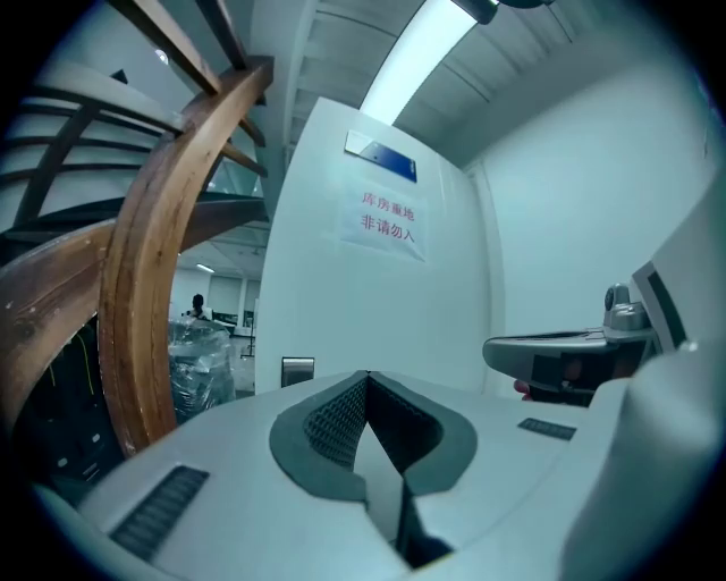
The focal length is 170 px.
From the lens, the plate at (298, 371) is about 33 centimeters away.
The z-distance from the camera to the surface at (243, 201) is 105 centimeters.
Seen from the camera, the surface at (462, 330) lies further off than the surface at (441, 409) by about 51 centimeters.
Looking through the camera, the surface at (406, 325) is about 47 centimeters away.
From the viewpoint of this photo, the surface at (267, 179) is 122 centimeters away.
